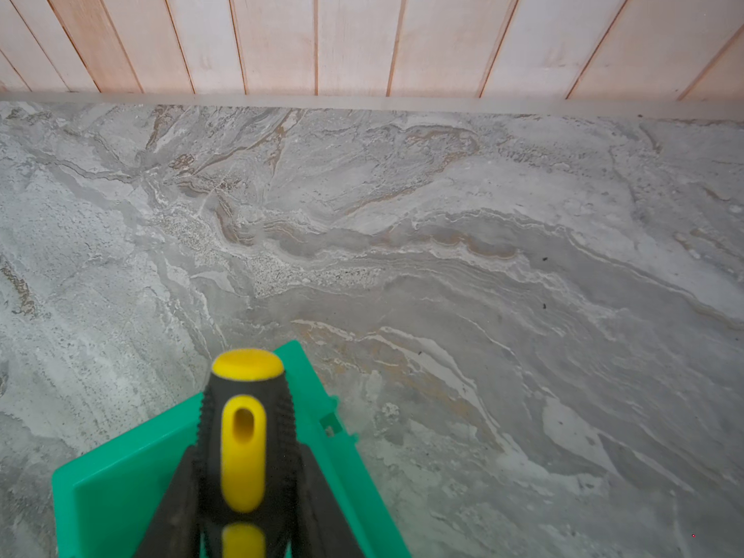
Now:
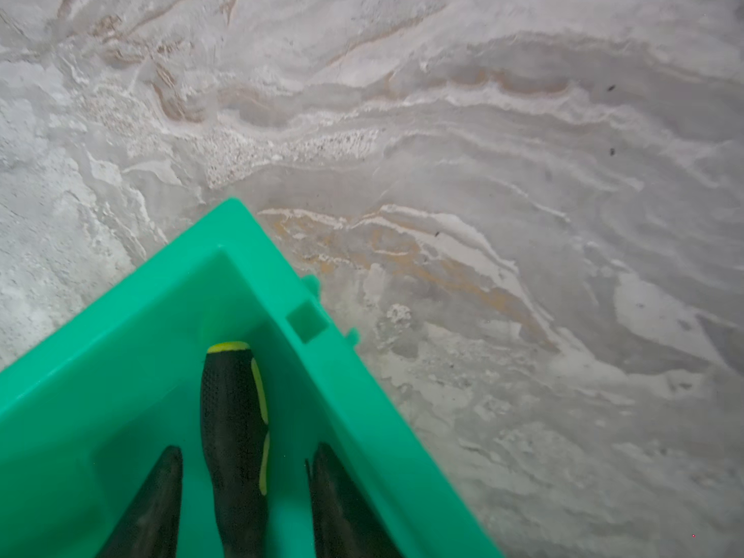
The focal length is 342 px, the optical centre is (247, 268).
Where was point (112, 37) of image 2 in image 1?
[186, 171]
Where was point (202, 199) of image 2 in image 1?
[249, 305]
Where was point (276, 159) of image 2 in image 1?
[306, 281]
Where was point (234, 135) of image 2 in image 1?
[275, 259]
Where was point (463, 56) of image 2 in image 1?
[442, 221]
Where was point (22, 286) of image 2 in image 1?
[110, 358]
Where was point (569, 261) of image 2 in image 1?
[512, 383]
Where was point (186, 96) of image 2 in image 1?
[241, 225]
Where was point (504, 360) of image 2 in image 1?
[464, 453]
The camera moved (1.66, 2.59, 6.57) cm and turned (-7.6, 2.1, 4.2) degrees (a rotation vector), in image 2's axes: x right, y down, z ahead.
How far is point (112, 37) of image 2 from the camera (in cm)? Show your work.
Match in image 1: (186, 171)
Lens distortion: small, but non-square pixels can throw off triangulation
Estimated depth ≈ 22.3 cm
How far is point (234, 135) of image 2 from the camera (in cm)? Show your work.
Match in image 1: (275, 259)
Lens distortion: small, but non-square pixels can throw off triangulation
Estimated depth ≈ 18.2 cm
